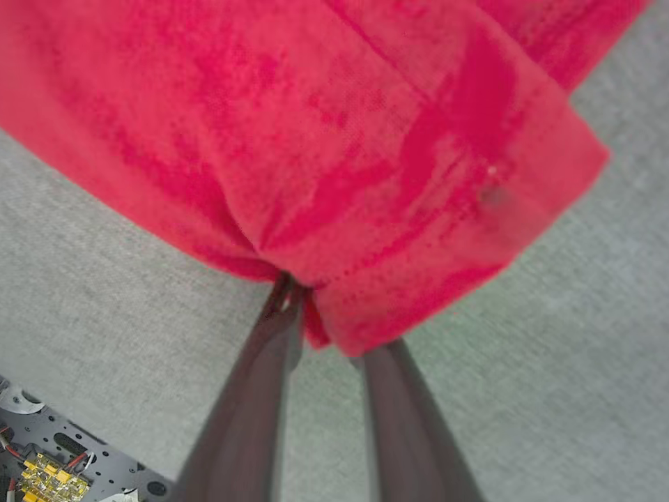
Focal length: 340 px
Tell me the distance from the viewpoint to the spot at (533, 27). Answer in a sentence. Measured from the camera, the spot at (533, 27) is 7.0 centimeters away.
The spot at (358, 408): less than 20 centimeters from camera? yes
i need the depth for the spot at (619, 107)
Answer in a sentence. The z-distance from the camera to the spot at (619, 107) is 7.9 centimeters.
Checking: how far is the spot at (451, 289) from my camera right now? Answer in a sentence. The camera is separated from the spot at (451, 289) by 8.7 centimeters.
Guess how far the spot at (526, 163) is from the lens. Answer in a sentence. Looking through the camera, the spot at (526, 163) is about 7.8 centimeters away.
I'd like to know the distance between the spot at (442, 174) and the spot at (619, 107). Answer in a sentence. The segment joining the spot at (442, 174) and the spot at (619, 107) has a length of 4.4 centimeters.
